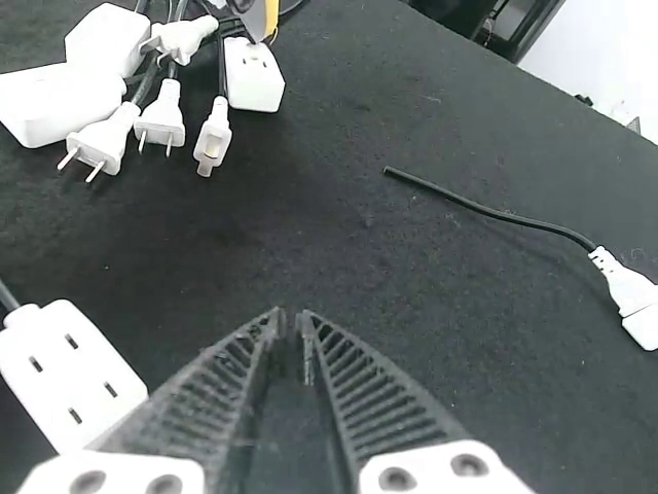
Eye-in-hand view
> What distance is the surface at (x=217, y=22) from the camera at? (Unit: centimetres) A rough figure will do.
28
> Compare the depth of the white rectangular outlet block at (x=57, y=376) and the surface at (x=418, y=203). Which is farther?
surface at (x=418, y=203)
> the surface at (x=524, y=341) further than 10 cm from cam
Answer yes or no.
yes
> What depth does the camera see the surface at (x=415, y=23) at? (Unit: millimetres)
379
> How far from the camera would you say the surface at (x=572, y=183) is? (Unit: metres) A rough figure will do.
0.32
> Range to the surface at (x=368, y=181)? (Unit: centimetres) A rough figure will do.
27
